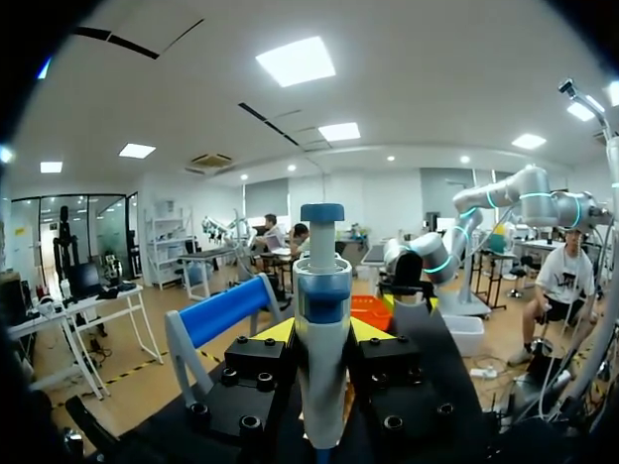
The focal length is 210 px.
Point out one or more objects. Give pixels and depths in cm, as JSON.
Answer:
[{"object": "pipette", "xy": [322, 290], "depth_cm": 7.6}]

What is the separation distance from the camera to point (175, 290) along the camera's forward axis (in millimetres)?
3457

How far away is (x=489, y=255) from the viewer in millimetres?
1869

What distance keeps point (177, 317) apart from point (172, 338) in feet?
0.138

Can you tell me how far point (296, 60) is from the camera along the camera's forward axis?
138.9 centimetres

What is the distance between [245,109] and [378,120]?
6.250ft

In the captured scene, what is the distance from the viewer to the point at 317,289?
0.250 ft

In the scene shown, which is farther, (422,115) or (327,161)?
(327,161)

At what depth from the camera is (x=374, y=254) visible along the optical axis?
2.394m

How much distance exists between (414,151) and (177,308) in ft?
16.856

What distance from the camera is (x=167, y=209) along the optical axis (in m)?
3.947

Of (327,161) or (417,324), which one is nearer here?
(417,324)

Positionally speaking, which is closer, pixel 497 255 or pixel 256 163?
pixel 497 255

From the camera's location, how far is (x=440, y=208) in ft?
15.754

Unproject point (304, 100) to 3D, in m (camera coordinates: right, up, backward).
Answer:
(-0.087, 1.613, -2.223)

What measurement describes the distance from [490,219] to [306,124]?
538.8cm

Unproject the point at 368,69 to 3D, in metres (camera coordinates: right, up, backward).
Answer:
(0.553, 1.628, -1.577)

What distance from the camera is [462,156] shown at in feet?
11.655
